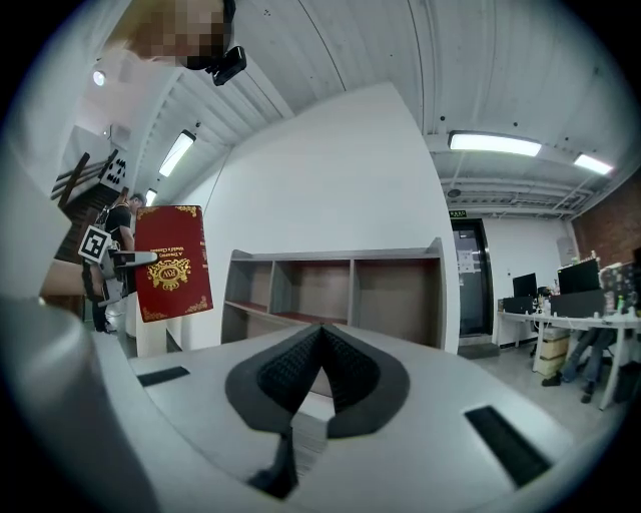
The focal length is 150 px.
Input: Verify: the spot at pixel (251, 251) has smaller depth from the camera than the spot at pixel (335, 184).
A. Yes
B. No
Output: B
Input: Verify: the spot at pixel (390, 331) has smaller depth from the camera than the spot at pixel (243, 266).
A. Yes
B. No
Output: A
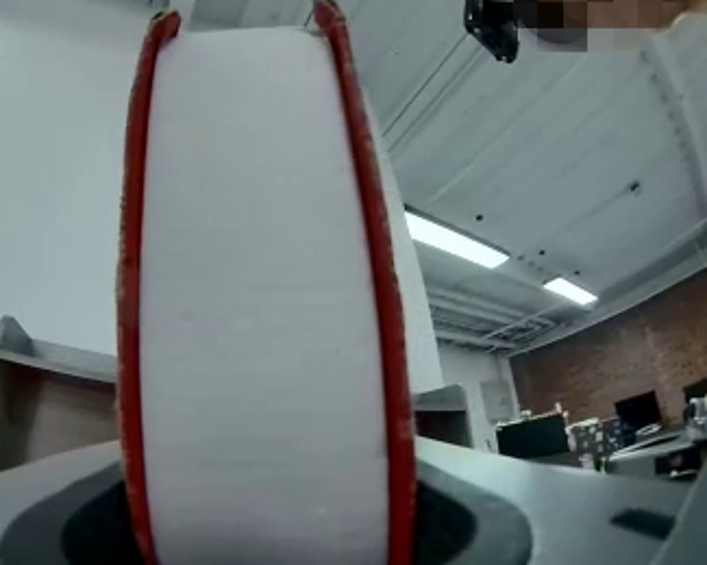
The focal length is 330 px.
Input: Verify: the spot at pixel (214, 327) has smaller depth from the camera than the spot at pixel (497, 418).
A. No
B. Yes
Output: B
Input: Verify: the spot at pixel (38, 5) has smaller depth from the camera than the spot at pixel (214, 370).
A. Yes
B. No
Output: B
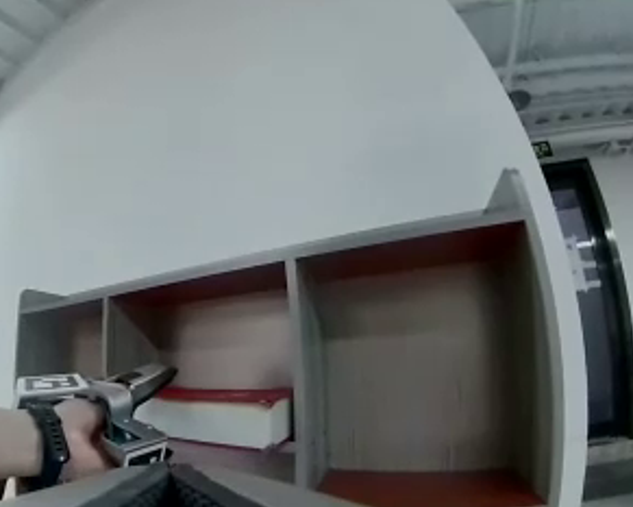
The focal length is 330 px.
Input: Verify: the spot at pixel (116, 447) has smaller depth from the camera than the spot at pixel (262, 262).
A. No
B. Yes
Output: B
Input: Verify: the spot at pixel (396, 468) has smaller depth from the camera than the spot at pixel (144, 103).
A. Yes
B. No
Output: A
